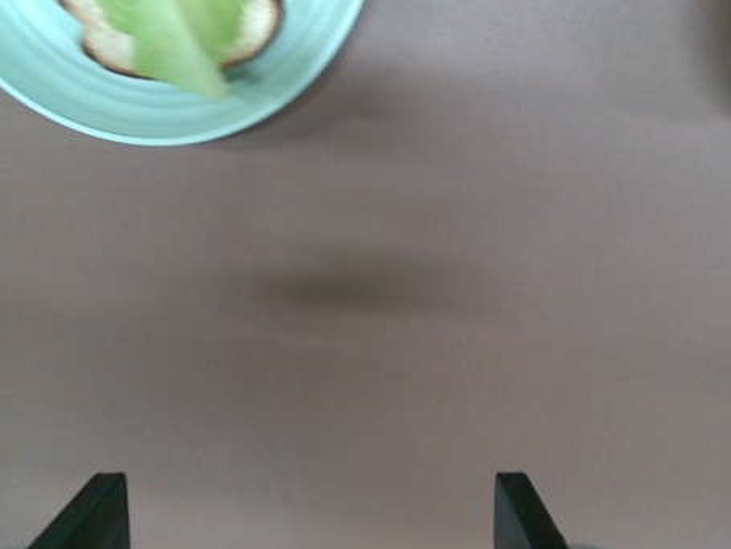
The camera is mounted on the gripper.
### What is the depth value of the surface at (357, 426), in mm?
361 millimetres.

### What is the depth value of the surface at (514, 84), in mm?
284 millimetres.

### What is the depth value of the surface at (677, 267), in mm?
317 millimetres.

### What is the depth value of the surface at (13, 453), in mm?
378 millimetres.

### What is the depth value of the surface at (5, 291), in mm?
334 millimetres.

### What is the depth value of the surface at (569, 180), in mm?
301 millimetres.

